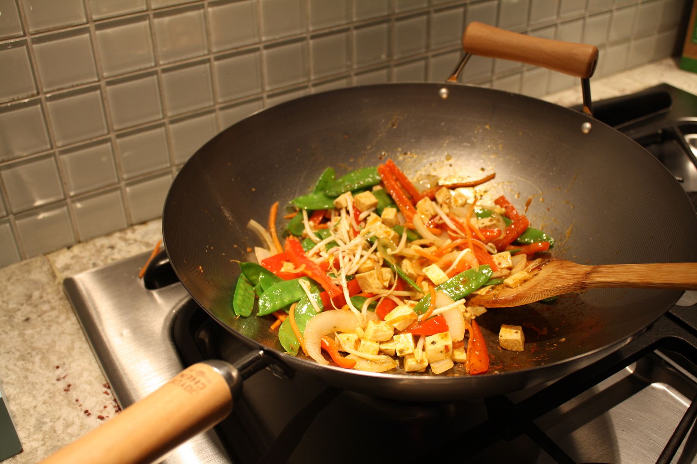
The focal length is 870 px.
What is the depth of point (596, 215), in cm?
63.6
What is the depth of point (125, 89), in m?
0.67
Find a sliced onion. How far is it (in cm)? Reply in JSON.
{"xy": [326, 328], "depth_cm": 57.1}
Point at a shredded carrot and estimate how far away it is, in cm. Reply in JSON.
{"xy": [273, 227], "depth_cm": 65.9}
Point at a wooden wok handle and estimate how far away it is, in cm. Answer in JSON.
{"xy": [530, 50], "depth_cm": 65.1}
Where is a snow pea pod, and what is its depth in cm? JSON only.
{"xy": [458, 286], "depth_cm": 60.9}
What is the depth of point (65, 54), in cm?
63.5
